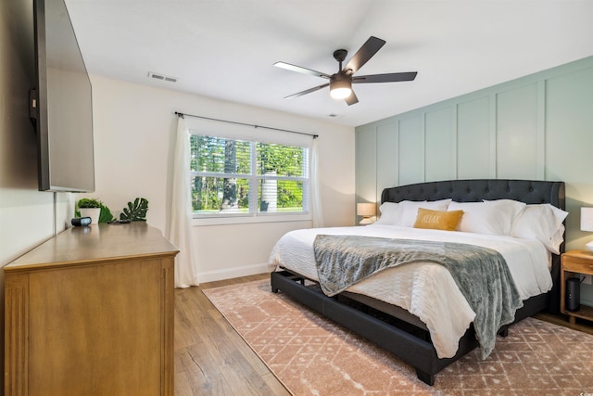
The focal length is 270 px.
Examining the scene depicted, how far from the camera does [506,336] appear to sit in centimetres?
220

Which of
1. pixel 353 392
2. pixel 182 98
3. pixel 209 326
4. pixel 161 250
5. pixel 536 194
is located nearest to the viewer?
pixel 161 250

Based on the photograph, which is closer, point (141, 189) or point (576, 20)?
point (576, 20)

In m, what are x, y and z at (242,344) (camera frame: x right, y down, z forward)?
(-0.42, 1.15, 2.13)

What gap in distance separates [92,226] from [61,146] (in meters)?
1.24

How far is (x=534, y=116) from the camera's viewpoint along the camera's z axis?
304 centimetres

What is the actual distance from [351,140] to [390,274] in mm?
3822

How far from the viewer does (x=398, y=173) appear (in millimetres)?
4508

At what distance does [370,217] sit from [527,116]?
2476mm

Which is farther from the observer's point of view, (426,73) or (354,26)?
(426,73)

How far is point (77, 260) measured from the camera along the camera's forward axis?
92 cm

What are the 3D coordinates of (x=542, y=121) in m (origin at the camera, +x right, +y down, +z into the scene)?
(2.69, -0.83, 2.98)

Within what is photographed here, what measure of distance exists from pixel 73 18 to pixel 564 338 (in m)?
4.57

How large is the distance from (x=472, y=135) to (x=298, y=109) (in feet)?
8.02

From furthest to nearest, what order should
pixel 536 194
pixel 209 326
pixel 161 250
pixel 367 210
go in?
pixel 367 210 > pixel 536 194 > pixel 209 326 > pixel 161 250

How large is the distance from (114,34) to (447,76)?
3347 millimetres

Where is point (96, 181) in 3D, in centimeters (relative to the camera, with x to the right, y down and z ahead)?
(-229, -19, 312)

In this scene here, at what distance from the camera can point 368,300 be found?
210 cm

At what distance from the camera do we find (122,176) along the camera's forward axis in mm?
3254

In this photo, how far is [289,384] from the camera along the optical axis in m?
1.65

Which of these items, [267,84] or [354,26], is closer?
[354,26]

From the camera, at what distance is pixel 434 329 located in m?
1.55

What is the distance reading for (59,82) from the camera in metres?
1.20
